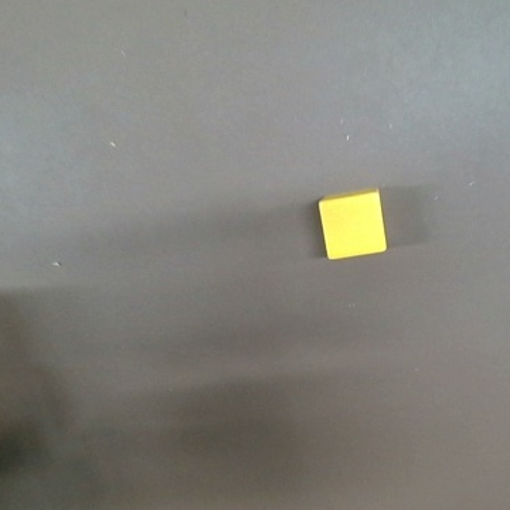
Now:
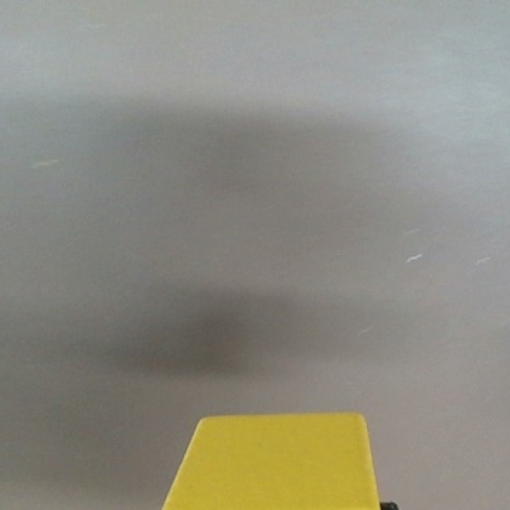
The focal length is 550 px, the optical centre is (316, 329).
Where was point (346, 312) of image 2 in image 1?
[318, 186]
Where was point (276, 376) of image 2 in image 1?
[286, 244]
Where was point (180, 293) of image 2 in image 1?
[212, 205]
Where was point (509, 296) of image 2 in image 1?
[417, 145]
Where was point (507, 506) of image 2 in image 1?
[465, 296]
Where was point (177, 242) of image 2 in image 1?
[202, 172]
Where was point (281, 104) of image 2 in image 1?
[242, 65]
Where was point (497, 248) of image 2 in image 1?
[399, 115]
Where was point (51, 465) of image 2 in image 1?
[157, 353]
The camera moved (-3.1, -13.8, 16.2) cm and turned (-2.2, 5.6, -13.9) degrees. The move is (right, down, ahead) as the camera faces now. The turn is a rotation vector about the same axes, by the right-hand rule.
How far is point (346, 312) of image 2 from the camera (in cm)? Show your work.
In image 1: (318, 186)
Lens distortion: small
Without the rotation = (318, 186) rotated by (2.2, -5.6, 13.9) degrees = (302, 161)
Parallax in y = 161 - 312 = -151 px
Pixels from centre = 161 - 329 = -168 px
Depth = (focal length * move down - pixels from centre * move ahead) / parallax = (550 * (-13.8) - (-168) * 16.2) / (-151) = (-7590 - (-2721.6)) / (-151) = -4868.4 / (-151) = 32.2 cm
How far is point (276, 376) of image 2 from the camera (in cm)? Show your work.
In image 1: (286, 244)
Lens distortion: small
Without the rotation = (286, 244) rotated by (2.2, -5.6, 13.9) degrees = (256, 210)
Parallax in y = 210 - 376 = -166 px
Pixels from centre = 210 - 329 = -119 px
Depth = (focal length * move down - pixels from centre * move ahead) / parallax = (550 * (-13.8) - (-119) * 16.2) / (-166) = (-7590 - (-1927.8)) / (-166) = -5662.2 / (-166) = 34.1 cm
